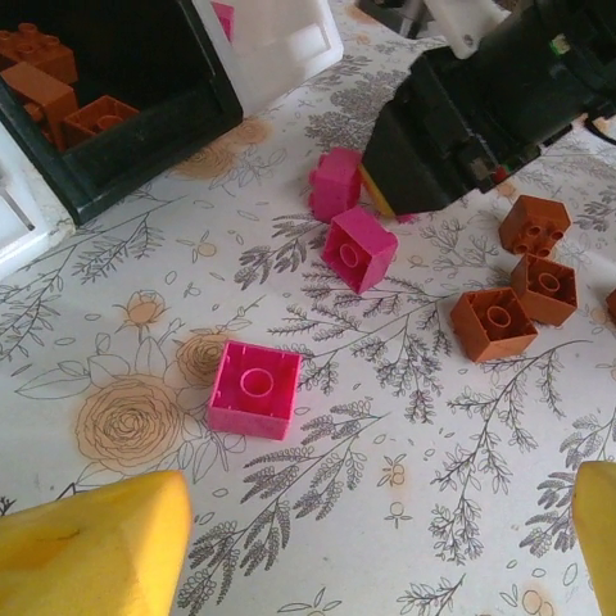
closer to camera (the pink lego located at (257, 379) vs the orange-brown brick located at (537, 221)) = The pink lego.
the pink lego located at (257, 379) → the orange-brown brick located at (537, 221) length = 19.8 centimeters.
the orange-brown brick located at (537, 221)_width = 3.4 centimeters.
the pink lego located at (257, 379) - width = 3.2 centimeters.
